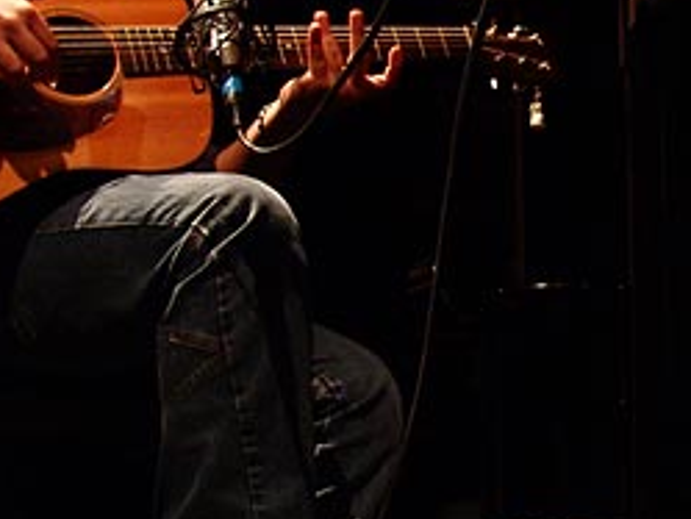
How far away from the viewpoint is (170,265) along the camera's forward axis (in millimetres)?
1930

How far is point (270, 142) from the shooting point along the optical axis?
2.38 m

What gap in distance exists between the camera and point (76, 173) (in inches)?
80.6

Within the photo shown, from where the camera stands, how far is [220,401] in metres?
1.91

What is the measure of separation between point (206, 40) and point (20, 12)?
26 cm

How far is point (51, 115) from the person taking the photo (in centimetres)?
205

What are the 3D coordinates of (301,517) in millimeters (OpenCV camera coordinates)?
(-48, 284, 1895)

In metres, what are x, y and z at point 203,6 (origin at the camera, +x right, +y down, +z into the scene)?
(-0.15, -0.27, 1.88)

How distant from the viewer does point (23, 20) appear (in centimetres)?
198

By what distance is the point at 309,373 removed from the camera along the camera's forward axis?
198 centimetres

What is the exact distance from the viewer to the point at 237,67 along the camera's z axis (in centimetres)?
184

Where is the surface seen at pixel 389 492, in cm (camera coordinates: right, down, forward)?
(5, 25, 187)

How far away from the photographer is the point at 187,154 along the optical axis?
6.96 feet

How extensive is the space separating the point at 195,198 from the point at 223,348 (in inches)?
6.8
